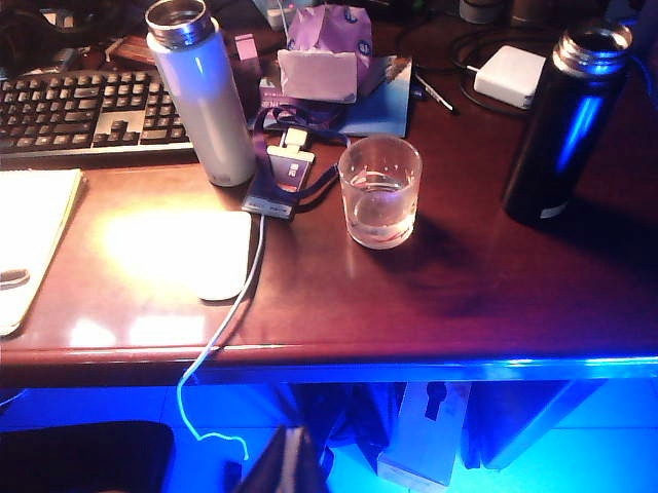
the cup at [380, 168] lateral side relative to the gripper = right
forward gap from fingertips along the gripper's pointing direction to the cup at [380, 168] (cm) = 40.3
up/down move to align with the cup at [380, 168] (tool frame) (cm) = 8.5 down
